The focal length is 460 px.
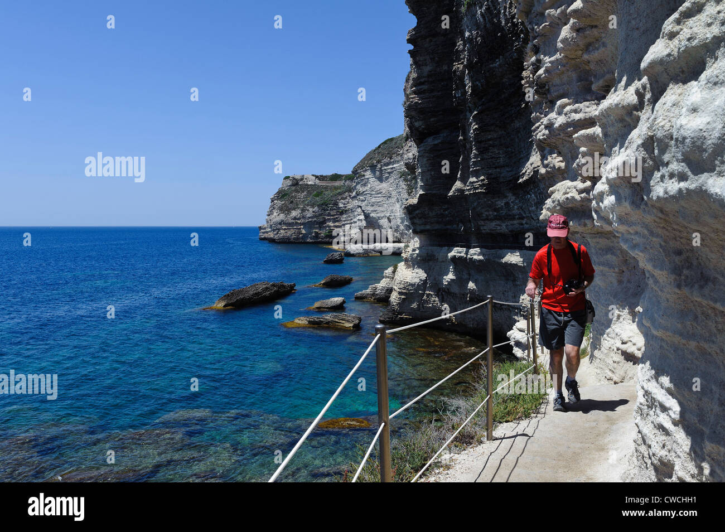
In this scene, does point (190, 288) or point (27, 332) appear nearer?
point (27, 332)

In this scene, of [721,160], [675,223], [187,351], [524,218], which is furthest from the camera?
[187,351]

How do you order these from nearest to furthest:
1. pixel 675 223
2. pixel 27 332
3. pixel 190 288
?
pixel 675 223, pixel 27 332, pixel 190 288

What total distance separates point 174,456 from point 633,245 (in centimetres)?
1257

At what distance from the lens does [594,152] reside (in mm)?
8289

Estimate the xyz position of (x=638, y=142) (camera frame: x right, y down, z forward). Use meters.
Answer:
(2.01, -0.90, 3.34)

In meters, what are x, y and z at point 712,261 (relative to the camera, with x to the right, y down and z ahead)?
(2.17, -0.03, 2.85)

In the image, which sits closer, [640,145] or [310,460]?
[640,145]

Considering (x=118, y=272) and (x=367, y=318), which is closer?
(x=367, y=318)

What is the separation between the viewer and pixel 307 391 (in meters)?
17.2

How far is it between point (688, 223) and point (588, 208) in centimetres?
615

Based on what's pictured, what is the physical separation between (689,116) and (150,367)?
22.7 metres

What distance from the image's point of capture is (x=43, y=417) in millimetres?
16141

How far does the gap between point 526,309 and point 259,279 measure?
124 feet

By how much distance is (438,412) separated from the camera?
44.5 ft

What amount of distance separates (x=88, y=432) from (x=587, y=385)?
48.5 ft

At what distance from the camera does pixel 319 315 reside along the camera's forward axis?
28234 millimetres

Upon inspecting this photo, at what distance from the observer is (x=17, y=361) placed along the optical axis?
22.9m

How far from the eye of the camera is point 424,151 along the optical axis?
25.7 metres

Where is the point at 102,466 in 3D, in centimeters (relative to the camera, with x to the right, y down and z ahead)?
(-692, 533, 1220)

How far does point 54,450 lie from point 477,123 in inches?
781

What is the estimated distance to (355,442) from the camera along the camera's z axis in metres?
12.2

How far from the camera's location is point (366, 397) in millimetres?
16391
